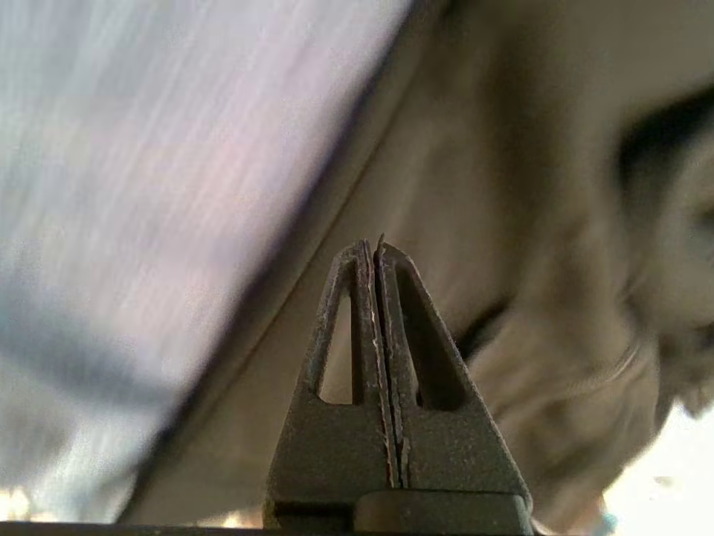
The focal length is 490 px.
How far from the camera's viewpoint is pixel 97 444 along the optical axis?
0.592 ft

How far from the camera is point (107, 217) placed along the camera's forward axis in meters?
0.163

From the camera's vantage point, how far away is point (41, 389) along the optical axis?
17.5 centimetres

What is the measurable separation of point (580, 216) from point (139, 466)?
24.5 centimetres

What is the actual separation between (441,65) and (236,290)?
12.1 cm

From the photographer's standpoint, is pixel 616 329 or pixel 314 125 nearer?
pixel 314 125

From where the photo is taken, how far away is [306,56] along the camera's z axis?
0.169 metres

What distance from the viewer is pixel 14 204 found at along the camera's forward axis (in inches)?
5.91

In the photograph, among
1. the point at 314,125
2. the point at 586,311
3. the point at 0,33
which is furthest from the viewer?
the point at 586,311

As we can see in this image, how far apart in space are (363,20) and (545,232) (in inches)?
5.64

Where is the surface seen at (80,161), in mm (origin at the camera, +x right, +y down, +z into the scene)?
(-90, -35, 152)

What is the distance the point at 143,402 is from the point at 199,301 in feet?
0.171

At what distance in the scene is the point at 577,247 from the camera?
26.0 cm

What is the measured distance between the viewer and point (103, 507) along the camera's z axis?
227 millimetres

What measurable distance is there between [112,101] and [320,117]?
0.071 m

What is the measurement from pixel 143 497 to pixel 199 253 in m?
0.128

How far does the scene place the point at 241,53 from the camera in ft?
0.523

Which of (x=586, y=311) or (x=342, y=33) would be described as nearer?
(x=342, y=33)

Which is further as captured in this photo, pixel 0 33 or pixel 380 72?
pixel 380 72

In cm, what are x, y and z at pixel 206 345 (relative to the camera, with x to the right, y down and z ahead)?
(-6.4, 3.3, 20.2)

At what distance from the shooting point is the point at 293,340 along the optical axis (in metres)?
0.212

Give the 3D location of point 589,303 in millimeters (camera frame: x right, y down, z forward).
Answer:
(134, 20, 286)

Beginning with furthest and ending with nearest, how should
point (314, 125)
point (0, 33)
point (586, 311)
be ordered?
point (586, 311), point (314, 125), point (0, 33)
